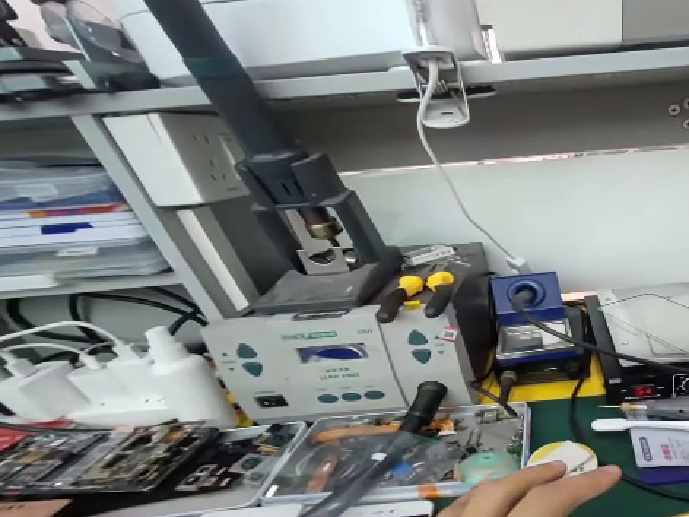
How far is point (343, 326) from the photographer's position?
38.6cm

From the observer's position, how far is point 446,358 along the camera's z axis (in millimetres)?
366

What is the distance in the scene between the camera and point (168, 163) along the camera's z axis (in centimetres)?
46.3

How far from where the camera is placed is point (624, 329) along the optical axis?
1.213 ft

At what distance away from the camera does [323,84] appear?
40.0cm

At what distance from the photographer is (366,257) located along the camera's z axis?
0.441 meters

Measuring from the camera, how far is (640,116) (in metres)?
0.457
